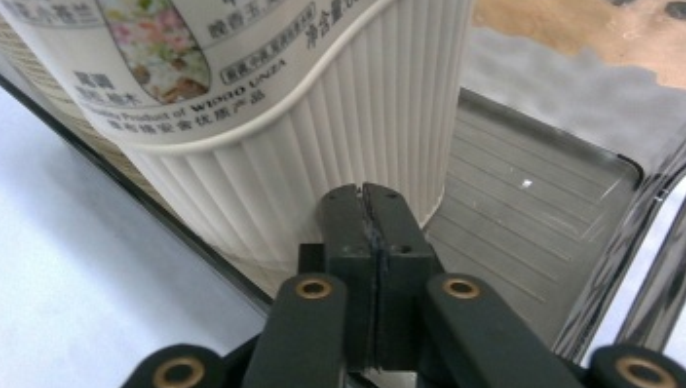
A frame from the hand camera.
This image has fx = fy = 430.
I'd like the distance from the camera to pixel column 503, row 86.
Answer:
The depth is 205 mm.
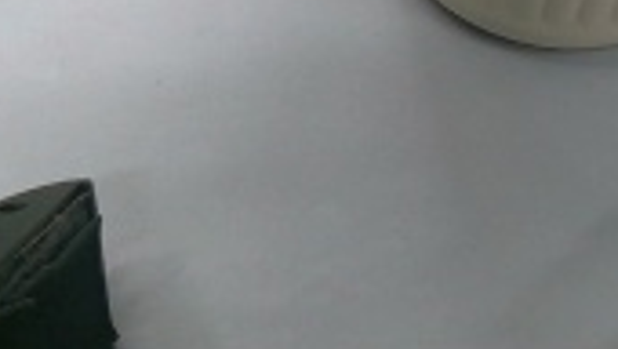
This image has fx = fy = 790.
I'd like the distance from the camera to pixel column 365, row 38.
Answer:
The depth is 125 mm.
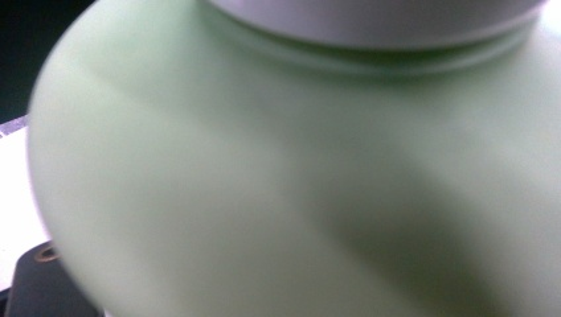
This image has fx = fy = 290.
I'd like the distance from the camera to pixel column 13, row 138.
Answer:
The depth is 353 mm.
